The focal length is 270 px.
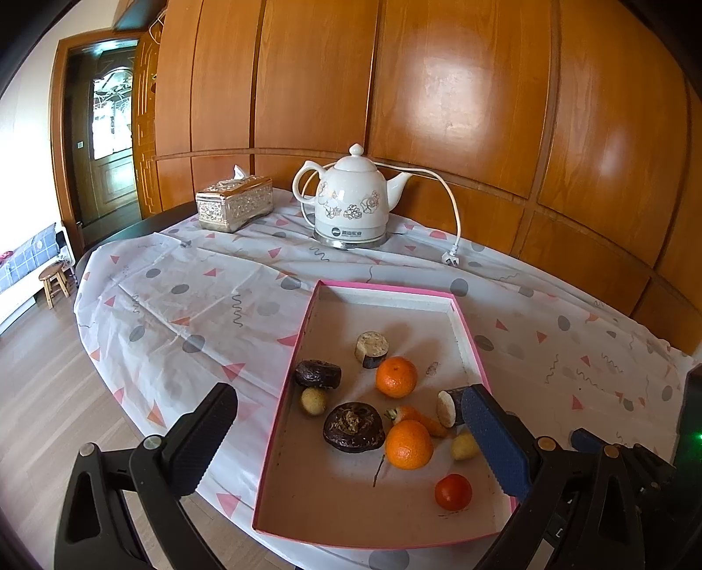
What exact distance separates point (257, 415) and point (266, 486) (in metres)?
0.075

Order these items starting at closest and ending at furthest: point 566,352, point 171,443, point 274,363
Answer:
point 171,443 < point 274,363 < point 566,352

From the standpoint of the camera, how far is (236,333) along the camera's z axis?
11.92 inches

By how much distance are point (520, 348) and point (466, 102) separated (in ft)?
1.555

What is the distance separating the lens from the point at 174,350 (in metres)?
0.266

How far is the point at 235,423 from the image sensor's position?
0.689 ft

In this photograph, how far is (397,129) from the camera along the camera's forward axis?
1.608 ft

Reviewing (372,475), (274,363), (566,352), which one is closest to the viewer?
(372,475)

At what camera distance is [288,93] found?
539 millimetres

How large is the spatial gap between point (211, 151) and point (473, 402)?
1040 millimetres

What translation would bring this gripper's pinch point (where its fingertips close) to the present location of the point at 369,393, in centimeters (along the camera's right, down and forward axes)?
(2.0, 5.0, 12.0)

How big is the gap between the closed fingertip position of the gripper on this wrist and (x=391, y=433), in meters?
0.091

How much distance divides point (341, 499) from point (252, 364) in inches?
6.41

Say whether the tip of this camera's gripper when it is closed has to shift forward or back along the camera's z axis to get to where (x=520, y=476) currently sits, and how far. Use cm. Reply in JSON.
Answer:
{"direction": "back", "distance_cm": 7.5}

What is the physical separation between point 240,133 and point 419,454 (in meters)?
0.905

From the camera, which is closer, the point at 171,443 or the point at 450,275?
the point at 171,443

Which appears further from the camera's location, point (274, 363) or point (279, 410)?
point (274, 363)

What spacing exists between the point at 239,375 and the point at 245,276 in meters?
0.195

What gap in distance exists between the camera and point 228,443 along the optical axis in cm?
19.5

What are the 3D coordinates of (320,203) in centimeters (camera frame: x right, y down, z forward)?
(-5.3, -19.4, 48.5)

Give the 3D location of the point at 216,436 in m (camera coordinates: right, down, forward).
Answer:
(-0.048, 0.048, 0.082)

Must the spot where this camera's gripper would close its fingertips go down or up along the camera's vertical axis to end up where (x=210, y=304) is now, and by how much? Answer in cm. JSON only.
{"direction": "up", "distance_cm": 3.5}

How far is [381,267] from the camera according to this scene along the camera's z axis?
1.370 feet

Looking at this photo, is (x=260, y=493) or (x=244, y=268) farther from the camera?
(x=244, y=268)

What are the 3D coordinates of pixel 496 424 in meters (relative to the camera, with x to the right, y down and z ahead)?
(0.051, 0.041, 0.077)

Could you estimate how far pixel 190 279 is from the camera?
39.3 centimetres

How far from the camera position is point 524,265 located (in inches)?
19.14
